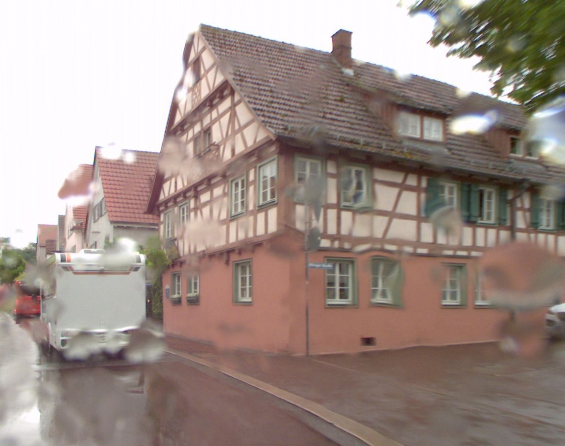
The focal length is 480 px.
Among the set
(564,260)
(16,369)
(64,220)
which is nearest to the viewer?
(16,369)

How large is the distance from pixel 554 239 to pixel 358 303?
28.7 ft

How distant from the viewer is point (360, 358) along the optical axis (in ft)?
38.1

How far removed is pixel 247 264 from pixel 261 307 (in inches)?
61.9

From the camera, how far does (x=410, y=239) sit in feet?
49.4

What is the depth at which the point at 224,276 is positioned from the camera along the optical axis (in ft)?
49.7

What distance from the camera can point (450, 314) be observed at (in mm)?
15495

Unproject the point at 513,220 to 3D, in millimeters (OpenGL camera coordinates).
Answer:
(6969, -86, -17644)

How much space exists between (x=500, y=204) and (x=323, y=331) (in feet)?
25.9

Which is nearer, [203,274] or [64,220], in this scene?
[203,274]

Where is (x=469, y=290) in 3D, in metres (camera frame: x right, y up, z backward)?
(5.37, -2.14, -16.09)

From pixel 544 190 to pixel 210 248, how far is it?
11194 mm

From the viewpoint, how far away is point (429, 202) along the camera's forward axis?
1554cm

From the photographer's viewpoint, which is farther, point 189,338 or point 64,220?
point 64,220

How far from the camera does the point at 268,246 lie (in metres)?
13.3

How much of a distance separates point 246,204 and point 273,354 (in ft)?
14.5

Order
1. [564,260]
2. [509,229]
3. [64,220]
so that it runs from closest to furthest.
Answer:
1. [509,229]
2. [564,260]
3. [64,220]

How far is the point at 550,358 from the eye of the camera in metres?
12.4

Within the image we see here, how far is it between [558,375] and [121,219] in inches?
863

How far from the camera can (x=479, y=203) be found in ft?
54.8

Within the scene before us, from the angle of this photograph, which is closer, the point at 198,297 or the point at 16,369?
the point at 16,369

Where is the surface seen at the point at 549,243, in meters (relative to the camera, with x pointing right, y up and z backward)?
(8.50, -0.86, -18.68)

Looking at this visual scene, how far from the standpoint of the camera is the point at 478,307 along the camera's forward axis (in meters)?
16.2
